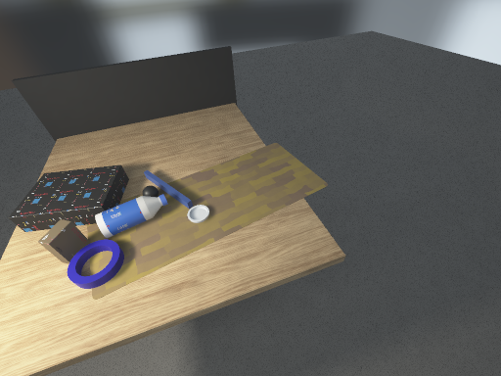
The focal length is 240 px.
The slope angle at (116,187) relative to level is 89°.
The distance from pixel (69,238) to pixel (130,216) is 0.129 meters.
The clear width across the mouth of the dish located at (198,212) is 0.048 meters.
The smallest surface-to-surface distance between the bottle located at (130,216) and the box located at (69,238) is 0.040 meters.
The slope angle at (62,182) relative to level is 0°.
